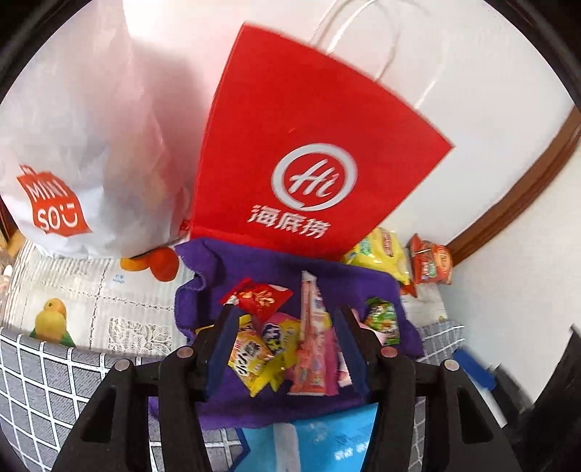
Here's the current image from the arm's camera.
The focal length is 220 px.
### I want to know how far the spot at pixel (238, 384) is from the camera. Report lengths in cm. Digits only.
20.5

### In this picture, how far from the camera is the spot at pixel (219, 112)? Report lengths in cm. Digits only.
14.3

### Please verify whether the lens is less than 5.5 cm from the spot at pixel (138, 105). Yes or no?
no

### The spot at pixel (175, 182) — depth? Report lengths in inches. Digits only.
9.2

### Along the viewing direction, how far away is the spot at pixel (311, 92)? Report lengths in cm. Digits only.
13.8

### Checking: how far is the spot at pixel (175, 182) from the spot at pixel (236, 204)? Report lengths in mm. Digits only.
86

